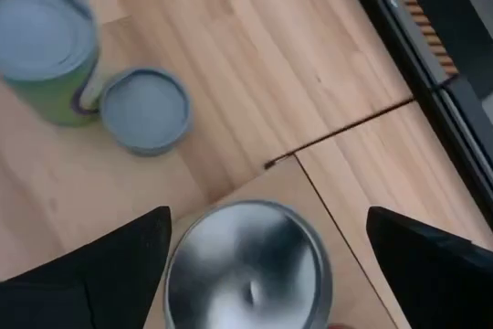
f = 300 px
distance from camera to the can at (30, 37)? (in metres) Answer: 0.165
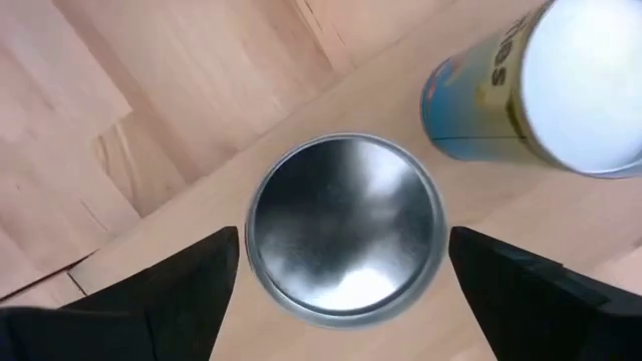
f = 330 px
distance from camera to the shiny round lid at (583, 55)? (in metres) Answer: 0.104
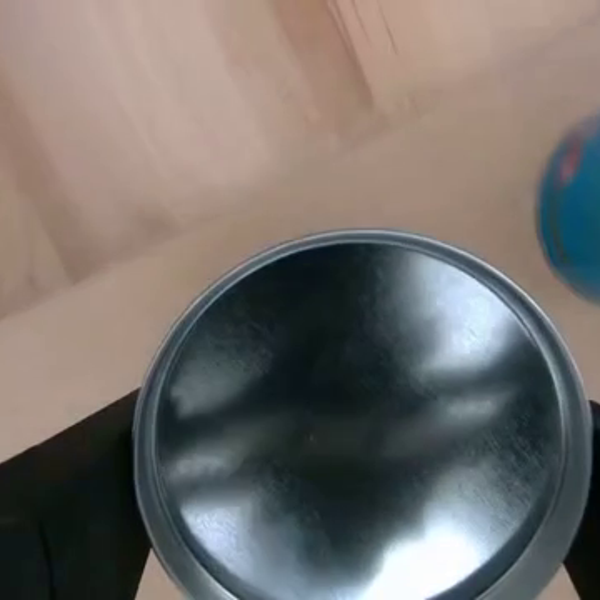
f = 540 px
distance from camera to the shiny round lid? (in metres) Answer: 0.085
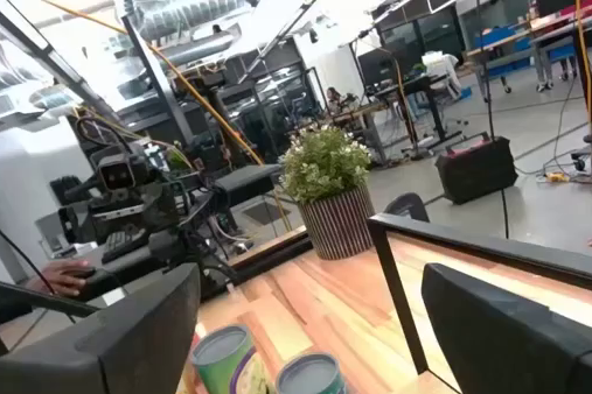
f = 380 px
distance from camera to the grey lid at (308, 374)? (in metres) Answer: 0.372
